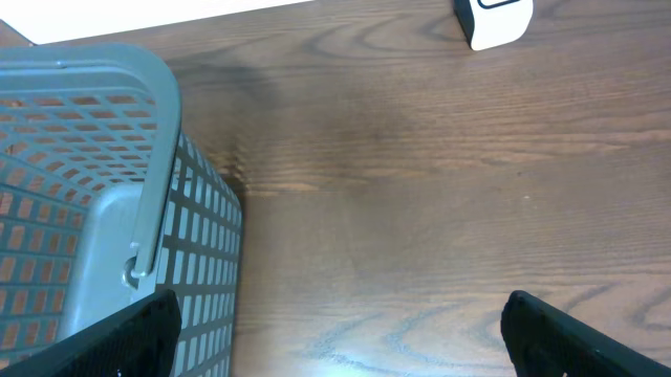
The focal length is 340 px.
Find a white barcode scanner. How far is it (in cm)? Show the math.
Location: (495, 20)
Edges: (461, 25), (527, 25)
Size in the image = 527 − 461 = 66 px
True size ≈ 9.6 cm
Distance from the camera = focal length × true size ÷ size in the image = 340 × 9.6 ÷ 66 = 49.5 cm
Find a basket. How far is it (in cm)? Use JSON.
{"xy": [122, 215], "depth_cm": 49.7}
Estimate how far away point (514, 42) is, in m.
0.544
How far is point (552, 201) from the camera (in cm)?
47.0
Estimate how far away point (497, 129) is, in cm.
50.6
